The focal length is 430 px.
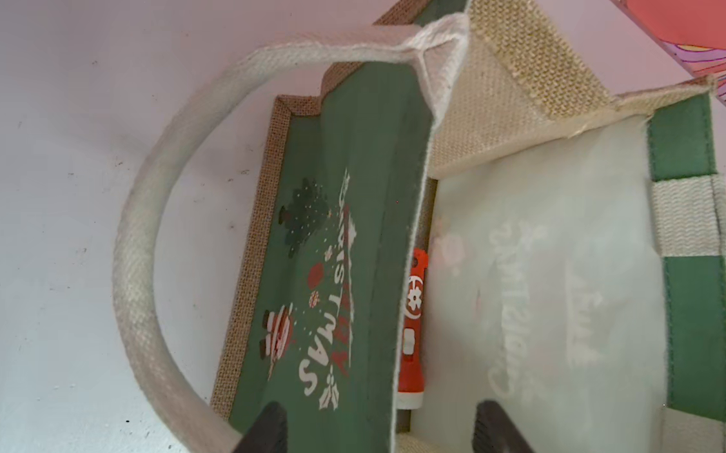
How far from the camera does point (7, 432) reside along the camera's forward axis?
25.9 centimetres

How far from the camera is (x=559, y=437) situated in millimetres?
285

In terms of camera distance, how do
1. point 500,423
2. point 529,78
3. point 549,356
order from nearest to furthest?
1. point 500,423
2. point 529,78
3. point 549,356

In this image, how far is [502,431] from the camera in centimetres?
8.6

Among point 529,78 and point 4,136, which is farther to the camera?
point 4,136

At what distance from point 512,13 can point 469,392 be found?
0.264m

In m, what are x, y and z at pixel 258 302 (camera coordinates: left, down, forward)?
(0.072, 0.049, 0.314)

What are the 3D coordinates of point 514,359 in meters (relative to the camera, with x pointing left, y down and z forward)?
(-0.110, 0.088, 0.319)

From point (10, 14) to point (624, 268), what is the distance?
404 mm

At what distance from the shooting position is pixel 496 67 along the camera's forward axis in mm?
195

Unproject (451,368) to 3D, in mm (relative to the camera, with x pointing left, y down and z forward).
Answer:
(-72, 104, 356)

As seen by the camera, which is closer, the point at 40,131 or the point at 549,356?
the point at 40,131

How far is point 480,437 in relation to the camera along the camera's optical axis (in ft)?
0.314

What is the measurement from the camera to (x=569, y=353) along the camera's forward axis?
0.957 ft

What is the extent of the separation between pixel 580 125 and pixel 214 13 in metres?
0.265

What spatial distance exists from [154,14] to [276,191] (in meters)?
0.143

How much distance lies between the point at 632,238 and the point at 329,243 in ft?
0.637

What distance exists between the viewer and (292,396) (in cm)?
21.9

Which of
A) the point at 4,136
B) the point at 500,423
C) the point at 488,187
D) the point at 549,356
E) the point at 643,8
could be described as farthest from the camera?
the point at 643,8

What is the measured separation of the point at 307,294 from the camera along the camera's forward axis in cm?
23.1

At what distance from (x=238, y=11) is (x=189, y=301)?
0.204m

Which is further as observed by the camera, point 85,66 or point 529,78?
point 85,66

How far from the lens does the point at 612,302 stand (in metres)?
0.276
